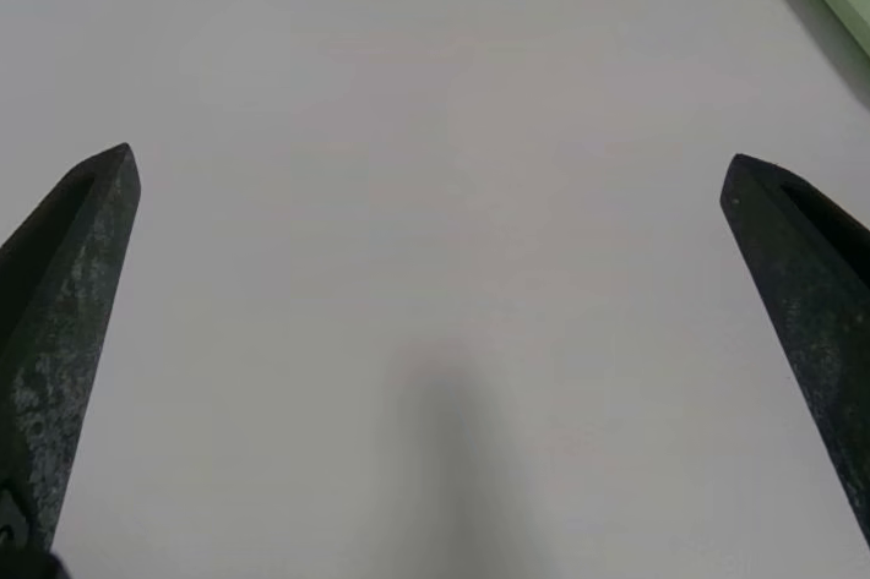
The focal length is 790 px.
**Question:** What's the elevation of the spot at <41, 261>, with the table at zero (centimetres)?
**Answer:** 10.2 centimetres

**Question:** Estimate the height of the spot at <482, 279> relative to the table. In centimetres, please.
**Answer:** 0.0 centimetres

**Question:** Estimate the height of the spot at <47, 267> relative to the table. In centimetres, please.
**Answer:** 10.2 centimetres

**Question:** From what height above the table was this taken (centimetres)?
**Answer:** 17.1 centimetres

